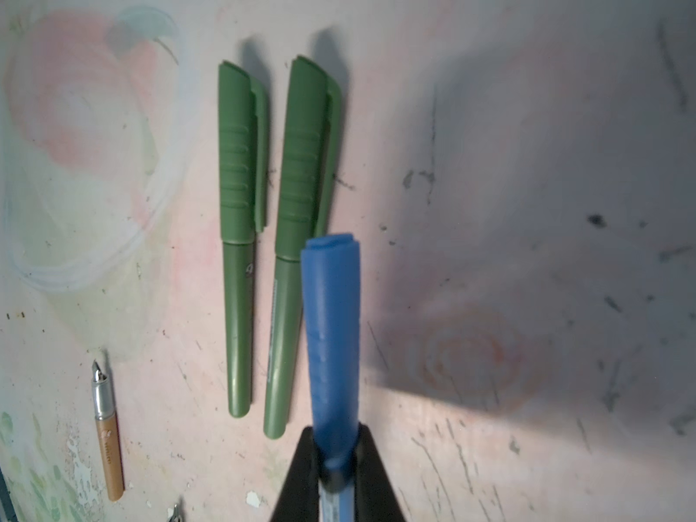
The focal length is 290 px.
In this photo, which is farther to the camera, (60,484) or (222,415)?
(60,484)

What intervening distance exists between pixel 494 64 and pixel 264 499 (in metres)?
0.199

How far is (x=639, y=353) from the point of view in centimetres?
7.7

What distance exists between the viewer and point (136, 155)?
0.478 feet

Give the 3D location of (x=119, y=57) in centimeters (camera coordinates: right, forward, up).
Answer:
(-10.9, 13.8, 9.0)

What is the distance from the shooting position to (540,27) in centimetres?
7.5

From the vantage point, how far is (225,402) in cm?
15.0

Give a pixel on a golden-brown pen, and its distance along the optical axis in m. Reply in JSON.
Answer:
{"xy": [109, 451], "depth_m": 0.209}

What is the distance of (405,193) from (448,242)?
1.9cm

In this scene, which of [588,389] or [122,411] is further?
[122,411]

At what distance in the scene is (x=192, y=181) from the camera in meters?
0.132

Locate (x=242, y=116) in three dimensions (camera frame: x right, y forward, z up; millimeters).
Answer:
(-37, 103, 47)

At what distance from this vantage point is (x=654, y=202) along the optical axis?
71mm

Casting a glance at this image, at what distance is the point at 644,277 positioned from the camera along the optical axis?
0.243 ft

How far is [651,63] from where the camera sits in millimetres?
68

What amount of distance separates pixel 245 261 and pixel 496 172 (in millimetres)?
92

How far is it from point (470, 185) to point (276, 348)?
88mm

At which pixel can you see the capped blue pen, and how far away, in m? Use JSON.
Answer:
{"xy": [330, 338], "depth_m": 0.069}

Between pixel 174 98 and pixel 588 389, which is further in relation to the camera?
pixel 174 98
